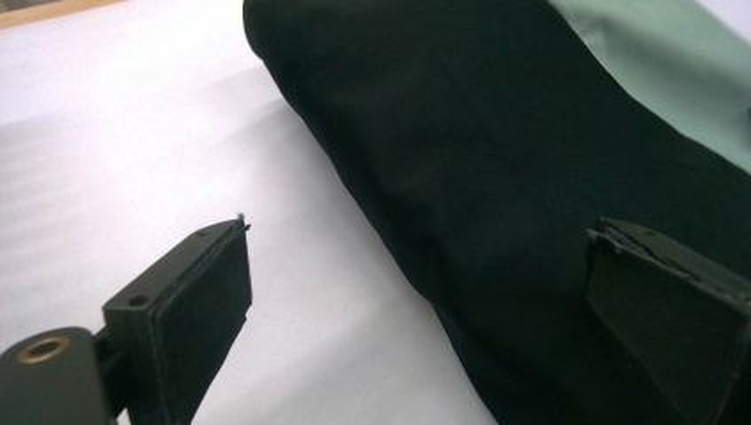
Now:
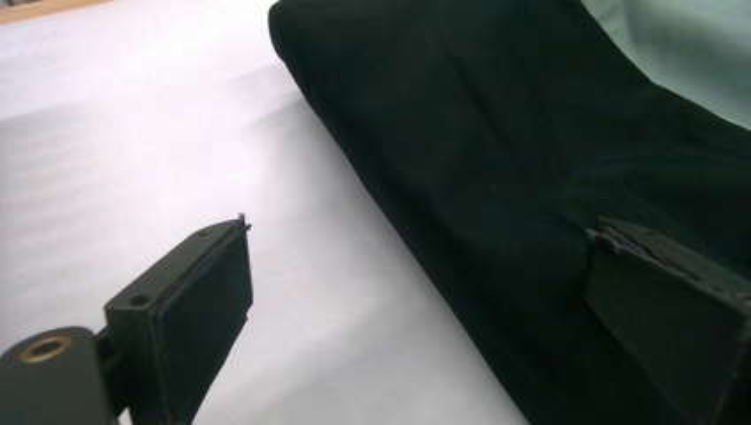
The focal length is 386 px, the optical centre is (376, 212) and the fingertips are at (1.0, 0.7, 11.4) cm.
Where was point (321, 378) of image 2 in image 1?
[311, 386]
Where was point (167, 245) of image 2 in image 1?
[143, 257]
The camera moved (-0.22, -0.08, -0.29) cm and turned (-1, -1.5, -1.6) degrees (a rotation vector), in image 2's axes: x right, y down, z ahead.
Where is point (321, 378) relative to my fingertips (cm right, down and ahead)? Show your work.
Match in image 1: (311, 386)
Lens distortion: small
With the camera's turn undone = (311, 386) rotated by (1, 1.5, 1.6) degrees = (317, 376)
Disparity in x = 317 − 321 = -4 px, too small to triangulate
Estimated depth ≈ 12.6 cm
Right of the camera = (x − centre x) × depth / focal length = (321 − 376) × 12.6 / 386 = -1.8 cm
Down from the camera = (y − centre y) × depth / focal length = (378 − 212) × 12.6 / 386 = 5.4 cm
From the fingertips = (right, down, depth) − fingertips = (-1.8, 5.4, 12.6) − (1.0, 0.7, 11.4) = (-2.8, 4.7, 1.2) cm
Is that point where the fingertips would close? no
